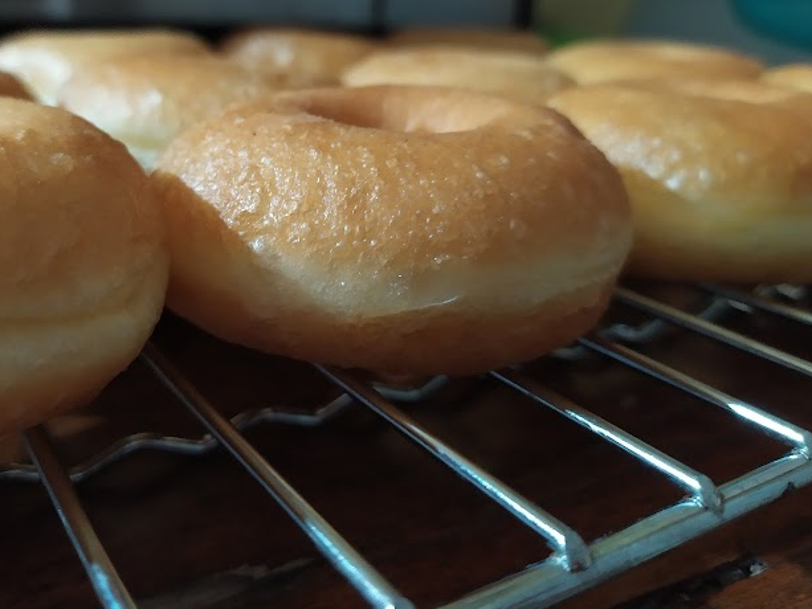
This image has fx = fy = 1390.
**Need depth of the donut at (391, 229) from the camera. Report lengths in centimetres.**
24.3 cm

